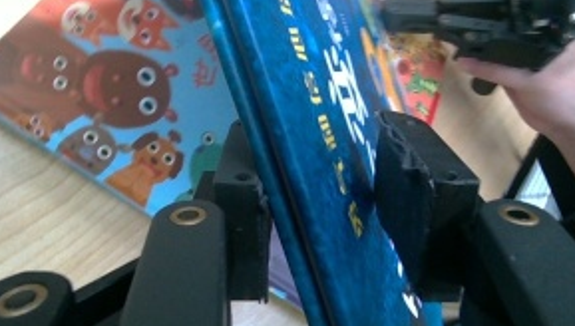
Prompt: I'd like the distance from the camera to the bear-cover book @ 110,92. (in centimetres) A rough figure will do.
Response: about 22 cm

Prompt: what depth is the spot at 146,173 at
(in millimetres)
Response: about 221 mm

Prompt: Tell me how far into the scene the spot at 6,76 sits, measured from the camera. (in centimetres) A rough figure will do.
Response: about 19 cm

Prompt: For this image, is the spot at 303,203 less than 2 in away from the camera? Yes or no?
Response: no

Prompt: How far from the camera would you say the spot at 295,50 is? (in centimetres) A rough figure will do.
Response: about 10 cm

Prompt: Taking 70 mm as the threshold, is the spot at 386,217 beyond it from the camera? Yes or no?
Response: yes

